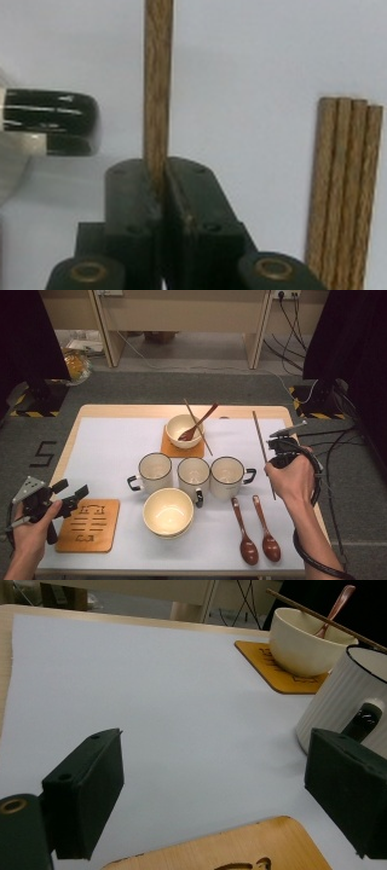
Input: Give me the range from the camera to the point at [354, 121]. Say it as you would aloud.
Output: Twenty-three centimetres
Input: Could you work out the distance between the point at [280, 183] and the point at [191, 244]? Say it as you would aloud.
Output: Sixteen centimetres
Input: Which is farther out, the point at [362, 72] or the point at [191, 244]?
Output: The point at [362, 72]
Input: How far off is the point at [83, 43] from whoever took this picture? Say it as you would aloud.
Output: Twenty-three centimetres
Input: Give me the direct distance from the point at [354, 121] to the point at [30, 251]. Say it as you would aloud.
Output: Sixteen centimetres
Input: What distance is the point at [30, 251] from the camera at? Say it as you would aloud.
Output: Twenty-one centimetres
